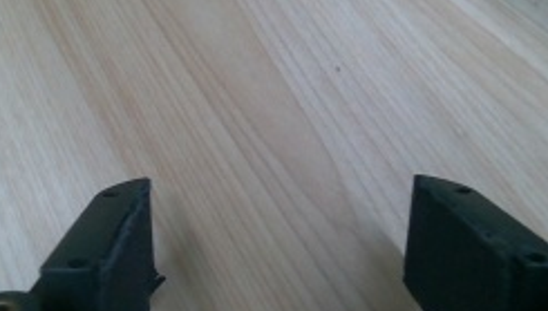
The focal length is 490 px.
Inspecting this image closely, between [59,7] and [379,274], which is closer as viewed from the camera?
[379,274]

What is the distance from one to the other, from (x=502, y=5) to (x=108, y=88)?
11.1 centimetres

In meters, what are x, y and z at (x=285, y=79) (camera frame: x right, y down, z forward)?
(0.003, -0.019, 0.127)

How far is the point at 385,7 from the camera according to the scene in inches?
5.50

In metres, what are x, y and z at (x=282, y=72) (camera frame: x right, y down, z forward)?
(0.002, -0.021, 0.128)

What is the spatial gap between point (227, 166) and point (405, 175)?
0.042m

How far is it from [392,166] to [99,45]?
0.269ft

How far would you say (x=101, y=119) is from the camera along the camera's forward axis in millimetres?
118

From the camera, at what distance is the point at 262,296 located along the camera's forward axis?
10.1cm

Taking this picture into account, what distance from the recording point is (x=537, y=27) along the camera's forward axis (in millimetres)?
141

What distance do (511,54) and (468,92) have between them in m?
0.019

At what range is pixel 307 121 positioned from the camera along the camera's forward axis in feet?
0.398

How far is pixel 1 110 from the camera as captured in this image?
4.63 inches

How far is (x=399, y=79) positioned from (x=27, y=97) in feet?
0.312

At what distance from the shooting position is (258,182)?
113 mm

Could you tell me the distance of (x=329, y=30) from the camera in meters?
0.135

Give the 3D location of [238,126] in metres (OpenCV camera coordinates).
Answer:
(-0.009, -0.007, 0.119)

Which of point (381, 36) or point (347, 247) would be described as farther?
point (381, 36)

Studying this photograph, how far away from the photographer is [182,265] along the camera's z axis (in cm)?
10.3

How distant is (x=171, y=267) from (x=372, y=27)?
0.273 ft

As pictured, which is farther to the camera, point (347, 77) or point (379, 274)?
point (347, 77)
